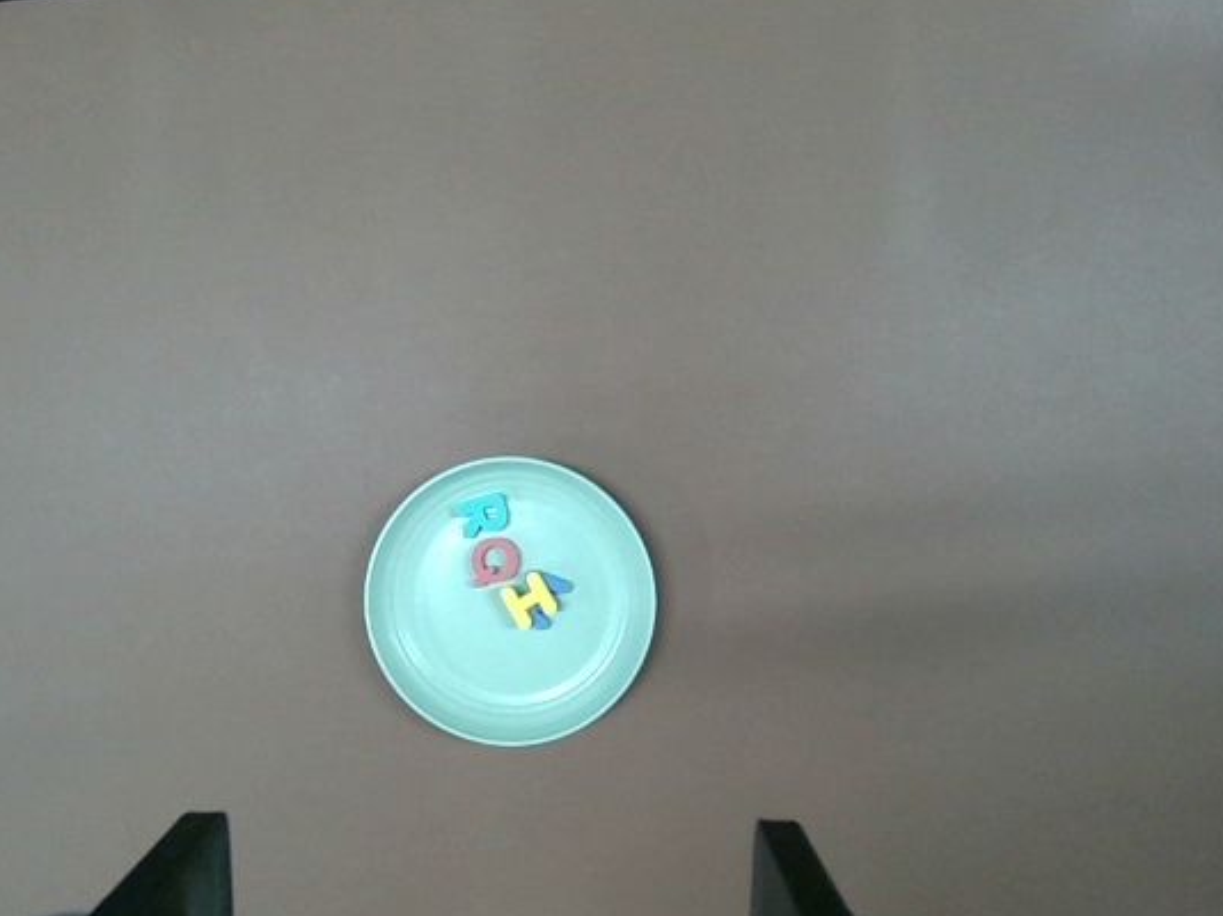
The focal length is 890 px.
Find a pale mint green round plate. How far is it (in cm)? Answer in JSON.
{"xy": [500, 681], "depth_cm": 62.9}
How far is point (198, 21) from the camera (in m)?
0.607
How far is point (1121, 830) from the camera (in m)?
0.636
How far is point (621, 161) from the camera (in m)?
0.608
